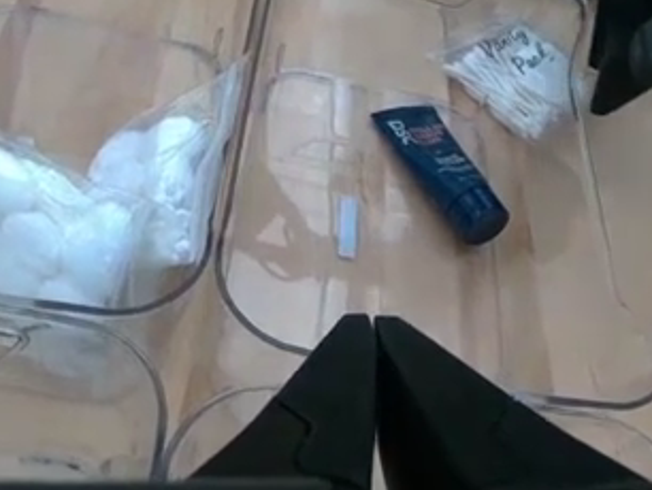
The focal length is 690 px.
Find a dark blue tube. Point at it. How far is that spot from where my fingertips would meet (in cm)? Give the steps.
Where the fingertips would meet: at (376, 352), depth ≈ 11.0 cm
Dark blue tube: at (439, 171), depth ≈ 39.3 cm
Ahead = object depth - fingertip depth = 39.3 - 11.0 = 28.3 cm
Right of the fingertips ≈ 6.2 cm
Down from the fingertips ≈ -5.3 cm
Straight-line distance = √(ahead² + right² + down²) = √(28.3² + 6.2² + (-5.3)²) = 29.5 cm
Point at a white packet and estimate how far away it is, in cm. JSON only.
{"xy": [54, 226], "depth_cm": 26.2}
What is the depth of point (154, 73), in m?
0.41
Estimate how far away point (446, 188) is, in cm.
38.7
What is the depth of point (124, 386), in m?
0.30
